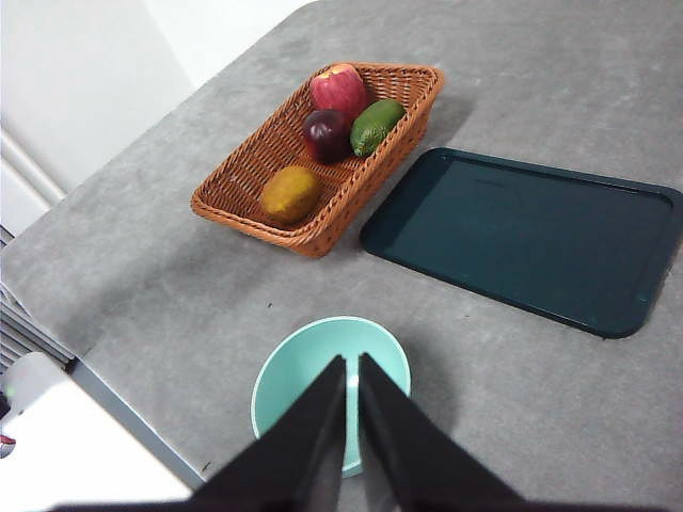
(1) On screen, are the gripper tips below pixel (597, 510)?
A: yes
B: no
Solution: B: no
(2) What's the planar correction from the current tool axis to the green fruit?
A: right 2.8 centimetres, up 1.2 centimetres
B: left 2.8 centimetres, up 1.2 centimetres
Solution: A: right 2.8 centimetres, up 1.2 centimetres
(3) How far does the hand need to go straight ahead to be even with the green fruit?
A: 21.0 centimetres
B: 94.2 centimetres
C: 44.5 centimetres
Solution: C: 44.5 centimetres
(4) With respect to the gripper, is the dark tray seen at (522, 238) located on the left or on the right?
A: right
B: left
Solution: A: right
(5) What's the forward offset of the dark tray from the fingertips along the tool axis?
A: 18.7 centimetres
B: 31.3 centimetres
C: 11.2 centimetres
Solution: B: 31.3 centimetres
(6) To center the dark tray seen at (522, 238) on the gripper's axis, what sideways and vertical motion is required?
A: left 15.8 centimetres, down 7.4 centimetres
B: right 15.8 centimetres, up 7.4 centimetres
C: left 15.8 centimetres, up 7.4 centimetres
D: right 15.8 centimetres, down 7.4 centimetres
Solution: D: right 15.8 centimetres, down 7.4 centimetres
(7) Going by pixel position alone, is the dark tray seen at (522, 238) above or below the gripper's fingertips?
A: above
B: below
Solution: A: above
